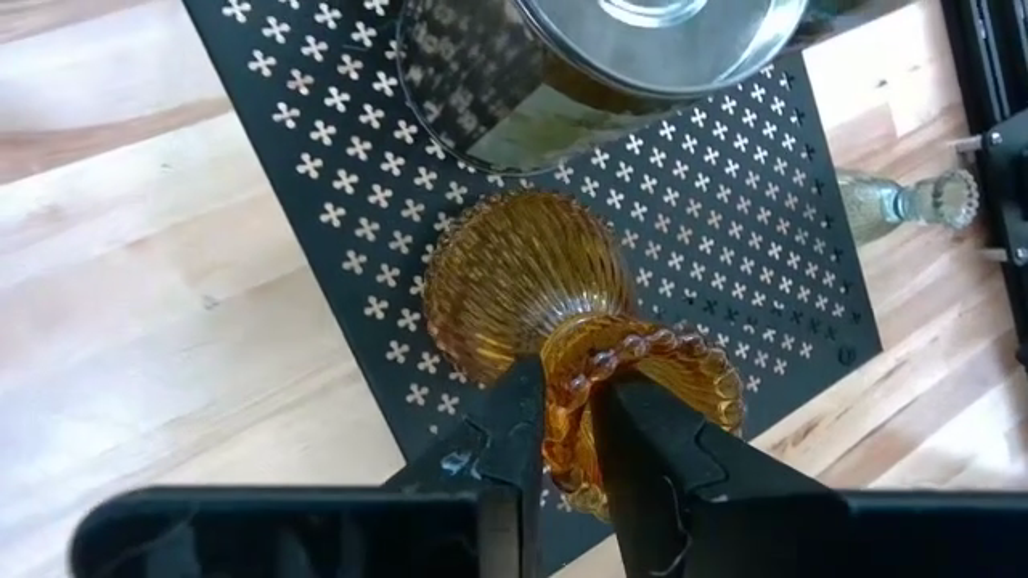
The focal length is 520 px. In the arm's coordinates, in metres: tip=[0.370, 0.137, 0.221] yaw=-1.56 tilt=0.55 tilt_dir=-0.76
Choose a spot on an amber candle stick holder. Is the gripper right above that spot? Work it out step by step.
Amber candle stick holder: at (538, 305)
Where the gripper would land: (463, 357)
Error right in the image ≈ -0.001 m
Error up in the image ≈ 0.017 m
Image right, in the arm's axes = (cos(yaw), sin(yaw)) = (cos(-1.56), sin(-1.56)) = (0.011, -1.000)
Image up, in the arm's axes = (-sin(yaw), cos(yaw)) = (1.000, 0.011)
Move = error right × image right + error up × image up = -0.001 × (0.011, -1.000) + 0.017 × (1.000, 0.011) = (0.017, 0.001) m
Target = tip + move = (0.370, 0.137) + (0.017, 0.001) = (0.387, 0.138) m
Distance to move = √(0.017² + 0.001²) = 0.017 m
Lined up (within 0.02 m)? 0.017 < 0.02, so yes
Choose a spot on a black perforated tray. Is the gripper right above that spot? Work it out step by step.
Black perforated tray: at (725, 209)
Where the gripper would land: (463, 357)
Error right in the image ≈ 0.103 m
Error up in the image ≈ 0.056 m
Image right, in the arm's axes = (cos(yaw), sin(yaw)) = (cos(-1.56), sin(-1.56)) = (0.011, -1.000)
Image up, in the arm's axes = (-sin(yaw), cos(yaw)) = (1.000, 0.011)
Move = error right × image right + error up × image up = 0.103 × (0.011, -1.000) + 0.056 × (1.000, 0.011) = (0.057, -0.102) m
Target = tip + move = (0.370, 0.137) + (0.057, -0.102) = (0.427, 0.035) m
Distance to move = √(0.057² + (-0.102)²) = 0.117 m
Lined up (within 0.02 m)? 0.117 ≥ 0.02, so no
